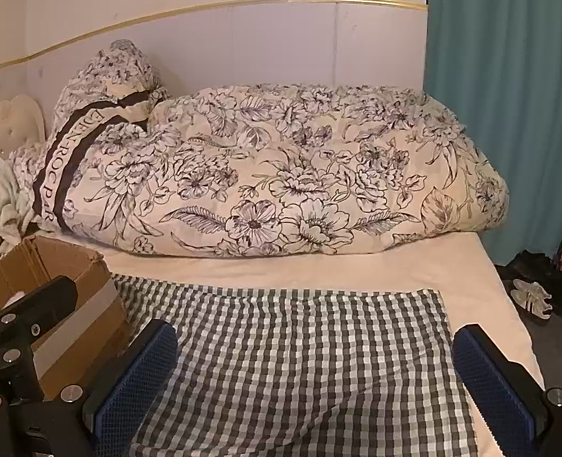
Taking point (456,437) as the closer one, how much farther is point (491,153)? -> about 87.3 centimetres
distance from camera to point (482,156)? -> about 71.9 centimetres
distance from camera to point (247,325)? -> about 49.1 centimetres
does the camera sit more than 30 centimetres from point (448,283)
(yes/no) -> yes
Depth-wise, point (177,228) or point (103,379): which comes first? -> point (103,379)
